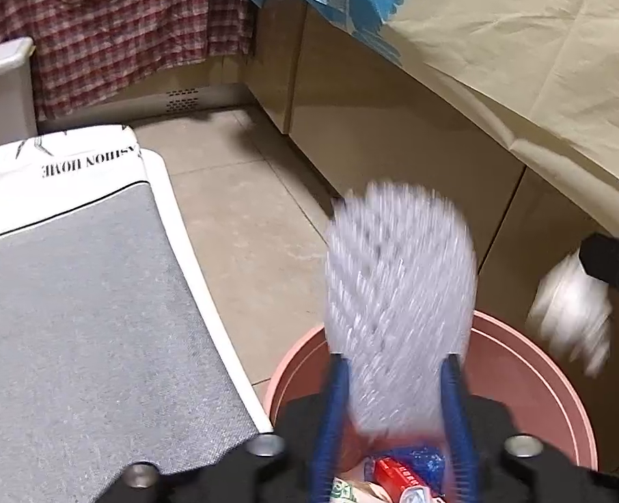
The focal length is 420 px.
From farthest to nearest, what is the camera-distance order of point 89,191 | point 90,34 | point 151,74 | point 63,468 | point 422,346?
point 151,74 > point 90,34 > point 89,191 > point 63,468 > point 422,346

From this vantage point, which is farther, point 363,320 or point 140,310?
point 140,310

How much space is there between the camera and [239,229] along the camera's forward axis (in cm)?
85.5

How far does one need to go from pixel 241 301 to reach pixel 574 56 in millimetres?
609

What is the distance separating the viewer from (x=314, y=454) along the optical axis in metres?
0.08

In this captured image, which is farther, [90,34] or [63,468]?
[90,34]

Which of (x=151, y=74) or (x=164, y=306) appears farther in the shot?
(x=151, y=74)

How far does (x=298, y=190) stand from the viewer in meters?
0.97

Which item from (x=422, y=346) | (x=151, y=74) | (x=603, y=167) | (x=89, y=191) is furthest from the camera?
(x=151, y=74)

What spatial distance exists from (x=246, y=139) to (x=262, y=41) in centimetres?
27.3

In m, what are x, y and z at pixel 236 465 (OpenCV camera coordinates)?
(-0.016, 0.041, 0.073)

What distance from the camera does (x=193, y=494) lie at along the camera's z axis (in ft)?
0.23

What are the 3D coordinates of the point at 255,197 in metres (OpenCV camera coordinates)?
(-0.123, -0.121, 0.942)

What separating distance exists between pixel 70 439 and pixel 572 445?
355 mm

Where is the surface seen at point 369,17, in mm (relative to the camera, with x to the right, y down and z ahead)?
(63, -295, 470)

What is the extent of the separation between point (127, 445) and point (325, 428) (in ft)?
0.55

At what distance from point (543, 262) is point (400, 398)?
343mm

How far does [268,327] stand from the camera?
679 mm

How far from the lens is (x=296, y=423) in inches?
3.53

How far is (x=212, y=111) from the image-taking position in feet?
4.11

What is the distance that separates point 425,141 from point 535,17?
0.852 feet

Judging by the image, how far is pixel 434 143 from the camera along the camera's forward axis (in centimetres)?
51.9

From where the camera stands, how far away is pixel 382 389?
133mm
